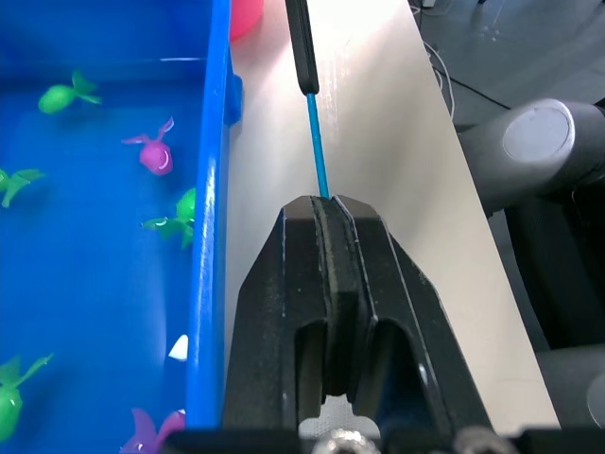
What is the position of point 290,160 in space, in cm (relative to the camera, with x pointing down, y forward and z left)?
(-4.5, 25.4, 0.8)

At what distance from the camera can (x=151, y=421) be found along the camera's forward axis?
175 millimetres

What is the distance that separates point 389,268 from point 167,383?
161mm

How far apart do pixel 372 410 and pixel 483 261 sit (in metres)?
0.20

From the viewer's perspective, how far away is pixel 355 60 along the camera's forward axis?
0.30 metres

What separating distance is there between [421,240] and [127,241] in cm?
17.9

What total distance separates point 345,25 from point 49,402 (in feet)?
1.10

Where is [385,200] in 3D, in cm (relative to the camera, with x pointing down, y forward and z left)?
(-1.7, 24.9, -5.6)

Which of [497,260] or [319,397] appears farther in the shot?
[497,260]

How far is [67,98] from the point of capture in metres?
0.24

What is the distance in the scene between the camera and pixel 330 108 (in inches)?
10.90

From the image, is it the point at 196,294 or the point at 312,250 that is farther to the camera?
the point at 196,294

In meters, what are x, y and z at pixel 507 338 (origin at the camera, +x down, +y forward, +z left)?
(0.065, 0.215, -0.120)

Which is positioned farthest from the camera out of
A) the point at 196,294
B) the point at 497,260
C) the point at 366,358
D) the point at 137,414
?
the point at 497,260

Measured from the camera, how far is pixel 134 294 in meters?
0.20

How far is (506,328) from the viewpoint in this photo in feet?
0.71

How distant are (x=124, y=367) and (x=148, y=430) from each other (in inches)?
1.30

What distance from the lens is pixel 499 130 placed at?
0.36m

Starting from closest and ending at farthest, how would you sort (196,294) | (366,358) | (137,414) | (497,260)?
(366,358), (196,294), (137,414), (497,260)

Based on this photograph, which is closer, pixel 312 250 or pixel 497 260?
pixel 312 250

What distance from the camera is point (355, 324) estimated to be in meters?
0.06

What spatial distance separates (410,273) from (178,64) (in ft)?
0.76

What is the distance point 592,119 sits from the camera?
13.01 inches
